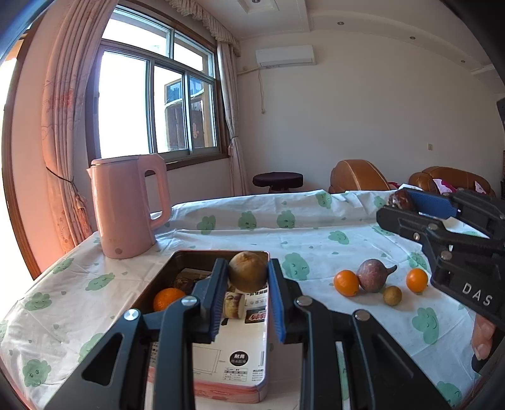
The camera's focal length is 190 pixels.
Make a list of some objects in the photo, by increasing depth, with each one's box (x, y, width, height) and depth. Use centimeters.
- small brown fruit: [387, 189, 29, 22]; 10.9 cm
- small brown fruit: [229, 251, 38, 42]; 11.0 cm
- small brown fruit: [383, 286, 19, 20]; 18.1 cm
- orange fruit: [153, 288, 33, 23]; 19.9 cm
- purple round vegetable: [357, 259, 40, 34]; 20.3 cm
- orange fruit: [333, 270, 26, 27]; 21.8 cm
- small brown fruit: [173, 277, 21, 18]; 24.6 cm
- pink electric kettle: [87, 154, 84, 105]; 34.5 cm
- brown leather armchair: [328, 159, 62, 35]; 127.2 cm
- white air conditioner: [256, 45, 60, 22]; 179.4 cm
- pink curtain: [217, 42, 33, 154]; 187.1 cm
- dark round stool: [252, 172, 51, 21]; 207.5 cm

